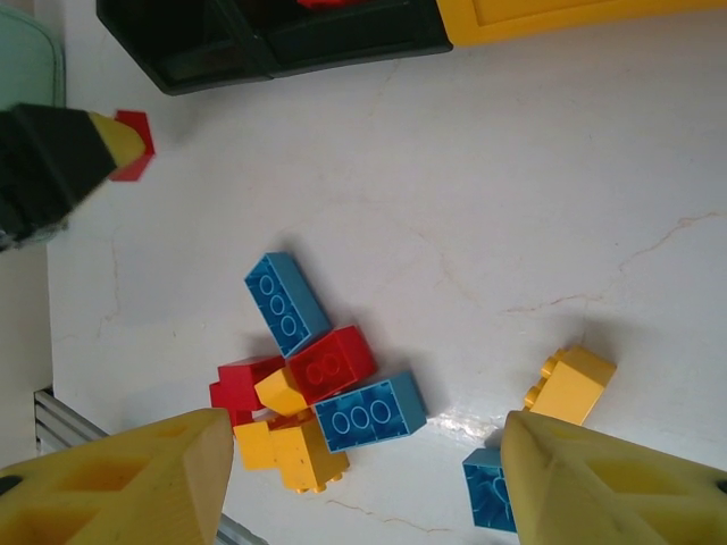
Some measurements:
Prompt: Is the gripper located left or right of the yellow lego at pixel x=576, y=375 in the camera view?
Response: Left

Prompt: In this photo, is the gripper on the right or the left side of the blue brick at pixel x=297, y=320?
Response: Right

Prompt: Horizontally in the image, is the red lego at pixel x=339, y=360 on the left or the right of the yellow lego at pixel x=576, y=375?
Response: Left

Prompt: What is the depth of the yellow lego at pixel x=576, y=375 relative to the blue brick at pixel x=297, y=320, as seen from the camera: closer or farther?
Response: Closer

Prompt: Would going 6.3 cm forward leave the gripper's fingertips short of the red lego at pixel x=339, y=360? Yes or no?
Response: Yes

